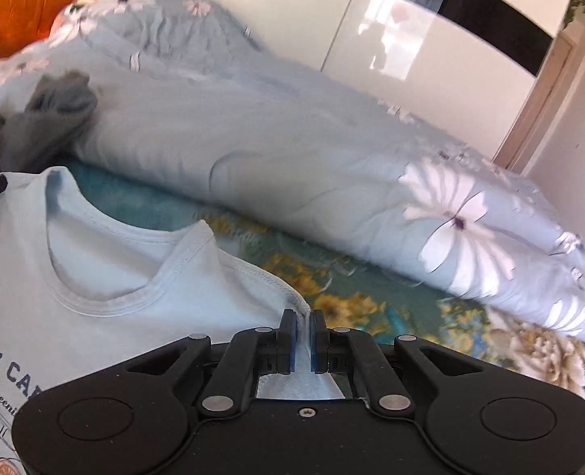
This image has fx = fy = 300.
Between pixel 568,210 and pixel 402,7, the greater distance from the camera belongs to pixel 568,210.
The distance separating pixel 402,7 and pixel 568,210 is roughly 1981 millimeters.
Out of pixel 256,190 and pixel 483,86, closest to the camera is pixel 256,190.
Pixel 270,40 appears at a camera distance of 1306 millimeters.
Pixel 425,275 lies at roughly 331 millimeters from the camera.
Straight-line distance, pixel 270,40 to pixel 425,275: 1459 millimeters.
